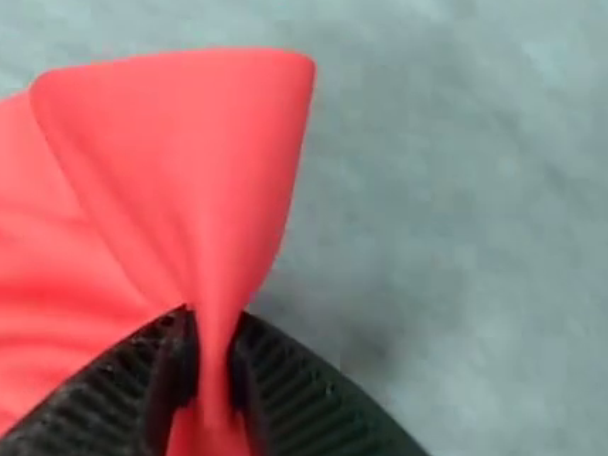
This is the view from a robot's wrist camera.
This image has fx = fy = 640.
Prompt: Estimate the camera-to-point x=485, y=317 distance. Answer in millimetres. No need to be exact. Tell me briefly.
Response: About 242 millimeters.

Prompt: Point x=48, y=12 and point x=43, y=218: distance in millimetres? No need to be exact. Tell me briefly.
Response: It's about 89 millimeters.

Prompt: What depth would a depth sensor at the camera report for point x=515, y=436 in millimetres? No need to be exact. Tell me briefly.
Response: It's 245 millimeters away.

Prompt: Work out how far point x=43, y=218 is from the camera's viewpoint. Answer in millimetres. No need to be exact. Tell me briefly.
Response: That's 182 millimeters.

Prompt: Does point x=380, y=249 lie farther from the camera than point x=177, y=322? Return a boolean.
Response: true

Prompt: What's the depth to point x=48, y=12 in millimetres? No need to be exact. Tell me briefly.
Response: About 225 millimeters.

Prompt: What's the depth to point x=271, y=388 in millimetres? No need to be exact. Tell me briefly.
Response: Estimated at 110 millimeters.

